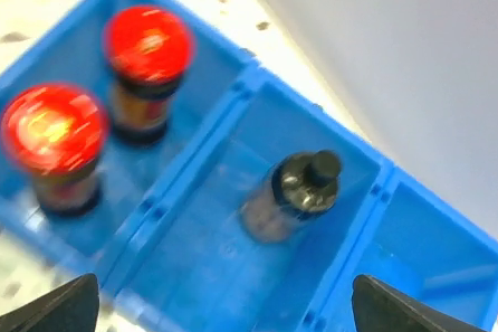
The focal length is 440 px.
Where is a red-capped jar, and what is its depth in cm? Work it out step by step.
Position in the image: (55, 127)
Edge pixels: (2, 141), (100, 153)
Span in the image = √((100 - 2)² + (153 - 141)²) = 99 px
Actual span ≈ 6.4 cm
Depth = focal length × actual span / span in the image = 440 × 6.4 / 99 = 28.4 cm
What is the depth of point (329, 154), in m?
0.35
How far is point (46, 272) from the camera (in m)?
0.40
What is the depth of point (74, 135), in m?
0.30
